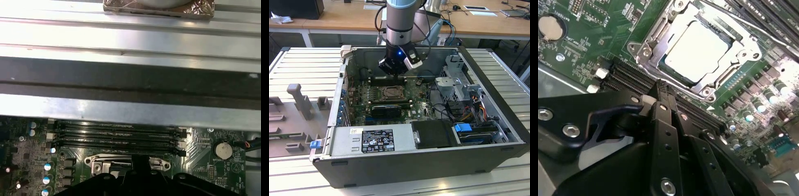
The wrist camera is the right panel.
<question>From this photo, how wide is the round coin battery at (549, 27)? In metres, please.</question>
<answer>Approx. 0.023 metres</answer>
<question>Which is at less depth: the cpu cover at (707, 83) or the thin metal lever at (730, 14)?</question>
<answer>The thin metal lever</answer>
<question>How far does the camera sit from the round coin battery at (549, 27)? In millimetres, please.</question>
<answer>Approx. 158 millimetres</answer>
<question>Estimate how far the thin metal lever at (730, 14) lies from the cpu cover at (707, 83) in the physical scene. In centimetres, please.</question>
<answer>Approx. 6.1 centimetres</answer>
